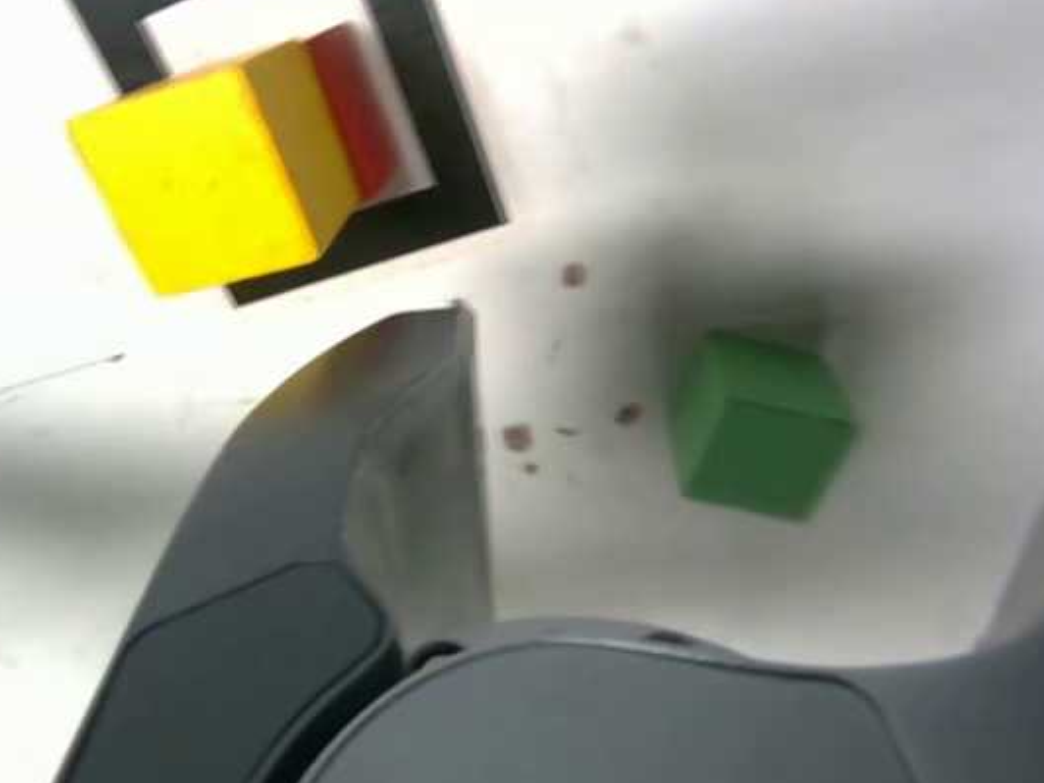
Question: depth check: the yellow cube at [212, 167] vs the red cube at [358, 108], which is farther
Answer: the red cube

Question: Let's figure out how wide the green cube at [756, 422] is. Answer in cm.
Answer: 5.7 centimetres

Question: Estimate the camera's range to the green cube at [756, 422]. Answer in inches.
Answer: 8.6 inches

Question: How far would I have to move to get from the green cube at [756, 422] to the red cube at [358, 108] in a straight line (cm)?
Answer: 14.0 centimetres

